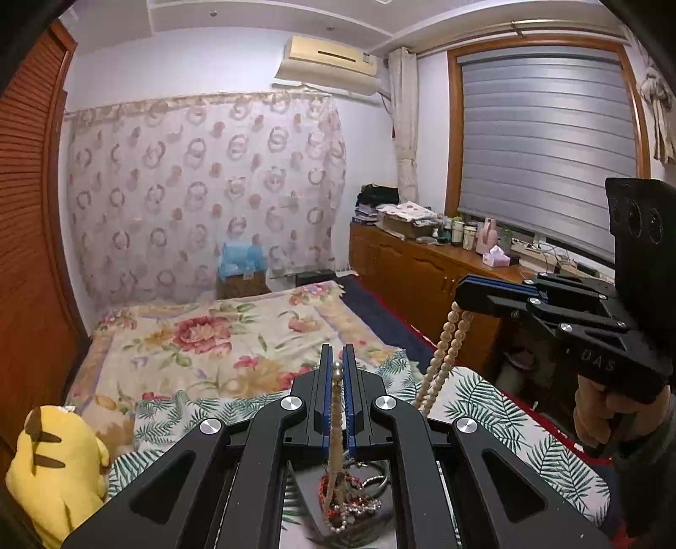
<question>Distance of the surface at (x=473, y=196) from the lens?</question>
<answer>Depth: 168.9 centimeters.</answer>
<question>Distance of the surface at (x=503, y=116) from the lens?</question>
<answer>Depth: 125.5 centimeters.</answer>
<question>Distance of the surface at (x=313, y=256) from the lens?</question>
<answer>Depth: 222.4 centimeters.</answer>
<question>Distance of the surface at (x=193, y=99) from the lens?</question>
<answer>Depth: 130.0 centimeters.</answer>
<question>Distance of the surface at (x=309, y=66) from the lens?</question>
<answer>Depth: 145.6 centimeters.</answer>
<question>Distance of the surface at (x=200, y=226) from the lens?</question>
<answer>Depth: 171.7 centimeters.</answer>
